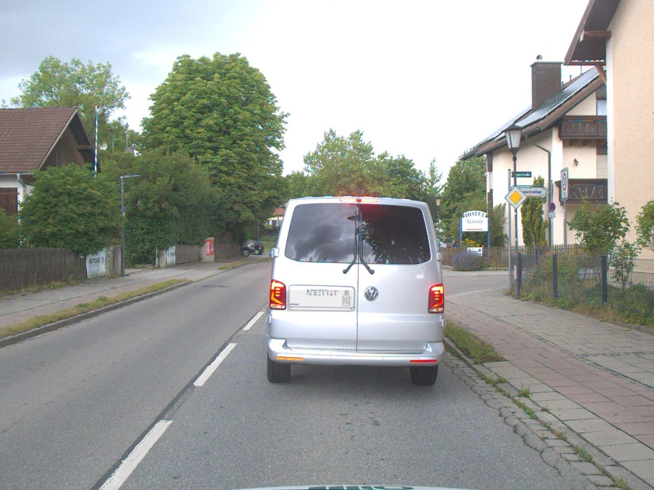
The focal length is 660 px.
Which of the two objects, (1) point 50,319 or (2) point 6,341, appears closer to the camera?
(2) point 6,341

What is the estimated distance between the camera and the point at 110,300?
15056mm

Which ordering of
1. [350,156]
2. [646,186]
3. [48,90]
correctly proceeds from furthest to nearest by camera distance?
[350,156]
[48,90]
[646,186]

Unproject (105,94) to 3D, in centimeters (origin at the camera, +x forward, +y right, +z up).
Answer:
(4264, -1432, 930)

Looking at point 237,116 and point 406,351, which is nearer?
point 406,351

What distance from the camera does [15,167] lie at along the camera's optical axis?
34.8 m

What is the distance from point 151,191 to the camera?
106 feet

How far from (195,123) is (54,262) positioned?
2780 cm

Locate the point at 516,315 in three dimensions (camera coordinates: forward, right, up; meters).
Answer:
(12.88, 3.70, -1.30)

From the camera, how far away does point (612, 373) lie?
7510 mm

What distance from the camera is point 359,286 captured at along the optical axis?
21.2ft

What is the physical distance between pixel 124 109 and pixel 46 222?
25808 mm

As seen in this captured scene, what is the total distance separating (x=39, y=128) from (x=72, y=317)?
29310 mm

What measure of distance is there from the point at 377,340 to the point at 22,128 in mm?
37308

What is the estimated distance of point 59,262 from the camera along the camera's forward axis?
19.7 metres

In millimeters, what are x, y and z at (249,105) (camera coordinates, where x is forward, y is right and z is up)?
(48207, -5642, 9697)

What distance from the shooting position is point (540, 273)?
16.7 metres

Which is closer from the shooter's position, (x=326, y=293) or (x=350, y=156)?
(x=326, y=293)

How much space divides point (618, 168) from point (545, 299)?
4555mm

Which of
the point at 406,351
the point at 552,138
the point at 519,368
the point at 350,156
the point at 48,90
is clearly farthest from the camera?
the point at 350,156

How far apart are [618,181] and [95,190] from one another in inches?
619

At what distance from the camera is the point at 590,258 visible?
14639mm

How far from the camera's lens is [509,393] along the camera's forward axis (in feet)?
22.5
